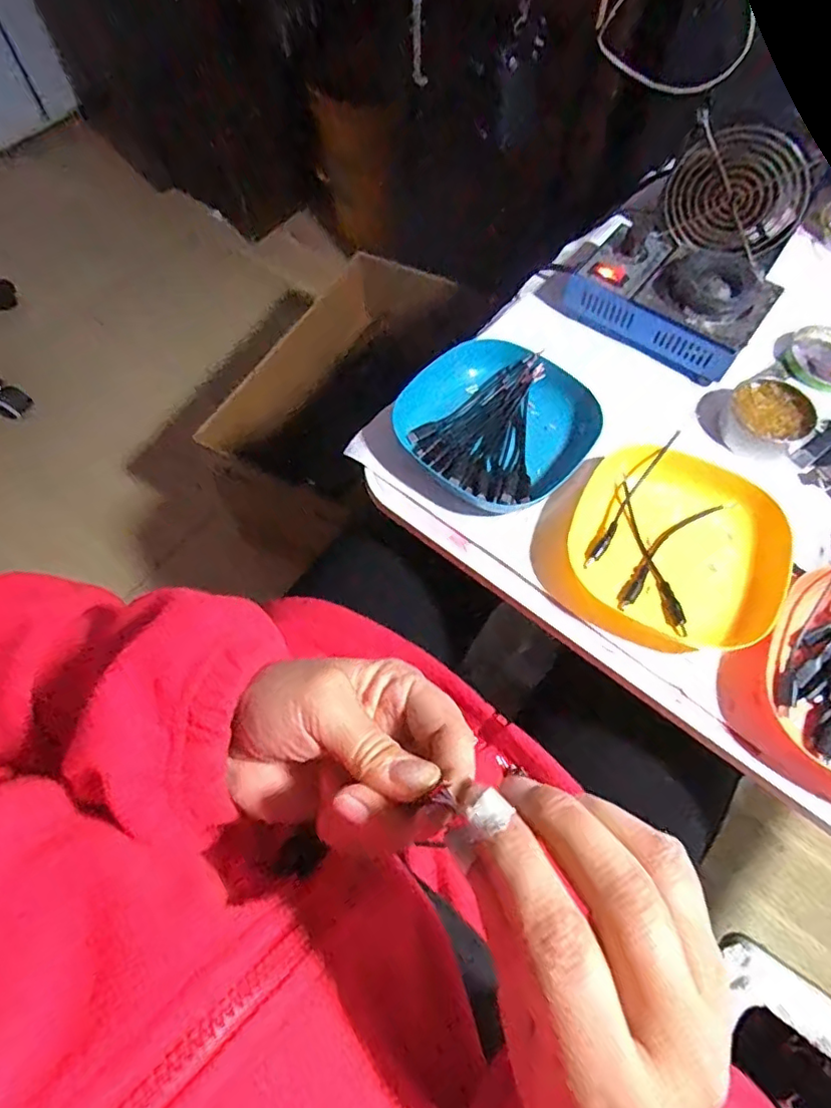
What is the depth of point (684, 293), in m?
0.469
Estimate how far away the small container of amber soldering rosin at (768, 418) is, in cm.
45.9
